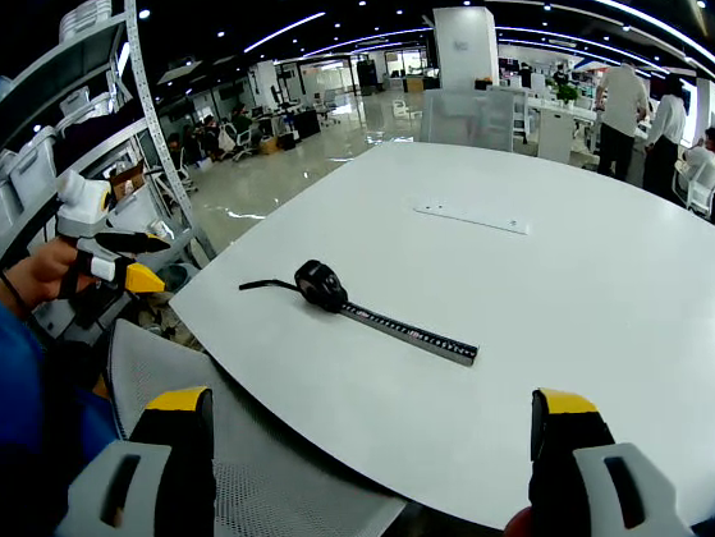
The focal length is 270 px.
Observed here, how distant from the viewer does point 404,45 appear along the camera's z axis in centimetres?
461.7

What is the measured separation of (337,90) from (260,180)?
12.358 feet

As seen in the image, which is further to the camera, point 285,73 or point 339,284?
point 285,73

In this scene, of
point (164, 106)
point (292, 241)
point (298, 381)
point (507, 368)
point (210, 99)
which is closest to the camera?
point (507, 368)

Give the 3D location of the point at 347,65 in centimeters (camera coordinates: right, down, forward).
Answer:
(-27.8, -488.3, 523.1)

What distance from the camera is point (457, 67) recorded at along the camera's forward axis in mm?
3646

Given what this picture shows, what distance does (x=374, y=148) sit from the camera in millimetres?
1180

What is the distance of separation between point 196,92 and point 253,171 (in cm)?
369.8

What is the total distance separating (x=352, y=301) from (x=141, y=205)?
3.949 ft

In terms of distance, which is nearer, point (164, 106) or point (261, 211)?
point (261, 211)

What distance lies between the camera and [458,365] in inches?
14.23

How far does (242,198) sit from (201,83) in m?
4.591

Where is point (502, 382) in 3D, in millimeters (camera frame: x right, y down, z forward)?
(204, 163, 323)

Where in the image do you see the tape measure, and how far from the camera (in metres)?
[320, 284], 0.461 metres

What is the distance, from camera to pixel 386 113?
4.812 meters

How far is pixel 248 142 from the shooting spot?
4.527m

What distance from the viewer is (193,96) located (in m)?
4.680

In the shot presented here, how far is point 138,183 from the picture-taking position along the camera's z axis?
0.966 metres
